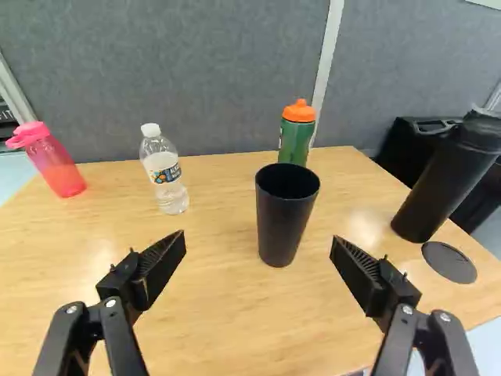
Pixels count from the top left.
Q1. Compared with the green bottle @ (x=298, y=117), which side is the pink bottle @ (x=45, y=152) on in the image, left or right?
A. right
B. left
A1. B

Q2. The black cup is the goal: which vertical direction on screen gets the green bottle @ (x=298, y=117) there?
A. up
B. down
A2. B

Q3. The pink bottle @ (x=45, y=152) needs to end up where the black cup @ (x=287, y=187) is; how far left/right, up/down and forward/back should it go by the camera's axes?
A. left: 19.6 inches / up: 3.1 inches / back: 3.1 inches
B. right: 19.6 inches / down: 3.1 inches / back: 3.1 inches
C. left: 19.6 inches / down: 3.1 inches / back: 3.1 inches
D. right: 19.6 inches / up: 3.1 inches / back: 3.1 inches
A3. B

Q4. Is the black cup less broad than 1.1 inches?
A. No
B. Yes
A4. A

